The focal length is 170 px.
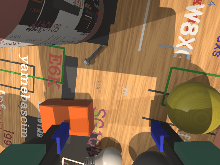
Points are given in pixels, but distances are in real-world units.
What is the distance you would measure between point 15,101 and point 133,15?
154 millimetres

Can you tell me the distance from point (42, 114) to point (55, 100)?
0.02m

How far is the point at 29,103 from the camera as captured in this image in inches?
7.10

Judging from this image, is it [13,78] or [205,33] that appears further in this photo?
[13,78]

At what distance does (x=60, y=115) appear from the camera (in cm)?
15.5

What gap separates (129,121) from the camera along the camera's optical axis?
0.16 meters

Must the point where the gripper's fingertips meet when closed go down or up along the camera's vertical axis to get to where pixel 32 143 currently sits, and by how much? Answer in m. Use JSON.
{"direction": "down", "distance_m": 0.023}

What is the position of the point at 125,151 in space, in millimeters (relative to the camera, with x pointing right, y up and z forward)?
(16, -72, 170)

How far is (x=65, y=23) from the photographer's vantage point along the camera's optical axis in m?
0.09

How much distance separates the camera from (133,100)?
0.15 meters

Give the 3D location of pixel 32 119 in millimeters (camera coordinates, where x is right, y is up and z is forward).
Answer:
(-87, -41, 185)

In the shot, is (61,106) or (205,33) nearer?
(205,33)

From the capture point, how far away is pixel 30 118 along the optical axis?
0.18 metres

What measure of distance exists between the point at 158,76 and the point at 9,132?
0.18 meters

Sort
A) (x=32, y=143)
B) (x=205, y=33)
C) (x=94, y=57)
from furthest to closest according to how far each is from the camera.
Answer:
(x=32, y=143) → (x=94, y=57) → (x=205, y=33)

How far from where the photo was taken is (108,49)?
148 mm

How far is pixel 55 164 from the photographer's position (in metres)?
0.18

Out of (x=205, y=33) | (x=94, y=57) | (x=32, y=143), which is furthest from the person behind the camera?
(x=32, y=143)

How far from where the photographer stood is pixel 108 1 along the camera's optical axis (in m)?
0.14

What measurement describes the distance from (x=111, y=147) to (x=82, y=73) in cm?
7.8

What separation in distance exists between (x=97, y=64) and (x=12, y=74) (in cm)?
9.5

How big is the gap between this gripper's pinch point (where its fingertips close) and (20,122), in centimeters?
11.0

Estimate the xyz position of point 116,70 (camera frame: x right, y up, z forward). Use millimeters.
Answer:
(6, 11, 152)

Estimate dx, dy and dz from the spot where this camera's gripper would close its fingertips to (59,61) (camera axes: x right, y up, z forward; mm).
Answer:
(-50, 63, 10)

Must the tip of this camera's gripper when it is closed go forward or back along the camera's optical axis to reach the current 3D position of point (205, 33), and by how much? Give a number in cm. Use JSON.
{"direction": "back", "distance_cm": 2.1}

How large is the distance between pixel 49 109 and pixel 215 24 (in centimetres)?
15.8

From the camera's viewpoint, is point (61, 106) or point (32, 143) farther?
point (32, 143)
